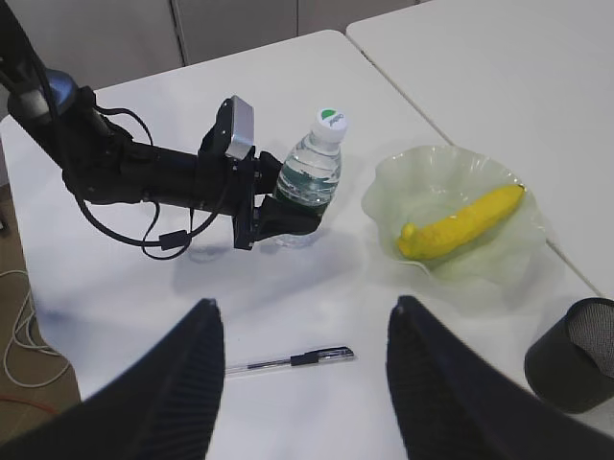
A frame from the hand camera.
(1) How far away from the viewer does the pen holder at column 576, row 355 sit?
Solution: 42.4 cm.
(2) how do i move the hand so it points straight at the pen holder, left/right and up/down
Solution: Right by 24.7 cm, down by 21.9 cm.
